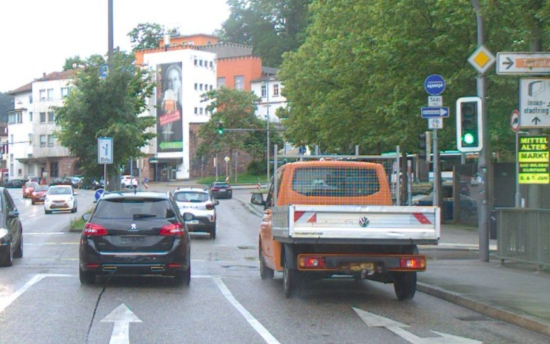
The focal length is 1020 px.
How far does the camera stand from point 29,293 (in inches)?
559

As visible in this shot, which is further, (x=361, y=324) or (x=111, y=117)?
(x=111, y=117)

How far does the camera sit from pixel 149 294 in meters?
14.3

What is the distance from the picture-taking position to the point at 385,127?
47677 millimetres

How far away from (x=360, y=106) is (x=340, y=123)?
7.42 meters

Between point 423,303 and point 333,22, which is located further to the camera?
point 333,22

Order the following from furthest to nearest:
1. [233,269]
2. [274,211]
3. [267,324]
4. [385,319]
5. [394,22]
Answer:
[394,22] > [233,269] > [274,211] > [385,319] > [267,324]

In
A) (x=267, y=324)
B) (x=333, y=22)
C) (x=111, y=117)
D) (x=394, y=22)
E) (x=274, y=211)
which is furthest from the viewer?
(x=333, y=22)

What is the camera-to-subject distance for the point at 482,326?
38.7 ft

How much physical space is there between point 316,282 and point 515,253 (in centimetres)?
616

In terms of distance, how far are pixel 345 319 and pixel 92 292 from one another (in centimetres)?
415

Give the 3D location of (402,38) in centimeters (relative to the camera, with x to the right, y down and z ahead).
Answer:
(453, -460, 3743)

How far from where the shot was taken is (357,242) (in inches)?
522

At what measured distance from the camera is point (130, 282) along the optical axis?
16.3 metres

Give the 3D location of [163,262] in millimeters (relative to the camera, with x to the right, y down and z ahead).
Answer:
(-1653, 1272, 14933)

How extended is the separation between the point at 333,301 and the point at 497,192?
1041 inches

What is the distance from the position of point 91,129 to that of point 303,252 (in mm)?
23938

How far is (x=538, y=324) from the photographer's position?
11.5m

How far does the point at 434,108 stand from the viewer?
103 ft

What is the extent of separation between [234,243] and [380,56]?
11906 millimetres

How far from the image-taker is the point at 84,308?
1261cm

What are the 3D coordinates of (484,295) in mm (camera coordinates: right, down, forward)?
(2765, 1571, 13988)

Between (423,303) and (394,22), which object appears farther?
(394,22)
